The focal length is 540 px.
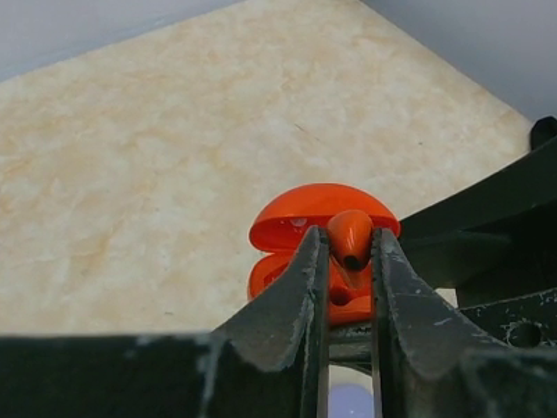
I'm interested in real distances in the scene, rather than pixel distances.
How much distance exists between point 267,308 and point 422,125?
0.61 m

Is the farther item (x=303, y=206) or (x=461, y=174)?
(x=461, y=174)

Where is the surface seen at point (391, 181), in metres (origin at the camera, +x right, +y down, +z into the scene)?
(0.127, -0.031, 0.600)

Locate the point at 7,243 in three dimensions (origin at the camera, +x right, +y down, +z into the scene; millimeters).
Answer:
(-232, 29, 505)

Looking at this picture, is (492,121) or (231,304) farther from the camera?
(492,121)

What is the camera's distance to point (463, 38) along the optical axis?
777mm

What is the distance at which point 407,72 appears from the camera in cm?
72.7

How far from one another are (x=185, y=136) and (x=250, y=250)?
6.32 inches

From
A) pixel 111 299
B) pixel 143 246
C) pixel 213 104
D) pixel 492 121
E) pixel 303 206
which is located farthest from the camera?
pixel 492 121

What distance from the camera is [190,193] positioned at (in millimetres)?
559

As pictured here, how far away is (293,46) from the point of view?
729 mm

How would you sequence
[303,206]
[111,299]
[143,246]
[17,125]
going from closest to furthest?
[303,206]
[111,299]
[143,246]
[17,125]

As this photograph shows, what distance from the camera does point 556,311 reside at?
0.15m

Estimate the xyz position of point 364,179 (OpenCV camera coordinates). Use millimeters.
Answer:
(96, -32, 596)

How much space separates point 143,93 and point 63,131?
0.10 metres

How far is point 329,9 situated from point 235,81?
23.1 cm

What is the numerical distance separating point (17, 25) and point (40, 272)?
28.8cm

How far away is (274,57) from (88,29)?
22.5 cm

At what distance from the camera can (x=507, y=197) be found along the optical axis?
167 mm

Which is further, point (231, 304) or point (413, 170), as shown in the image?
point (413, 170)

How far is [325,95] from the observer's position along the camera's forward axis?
26.60 inches

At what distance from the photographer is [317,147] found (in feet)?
2.03

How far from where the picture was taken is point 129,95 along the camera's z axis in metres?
0.63
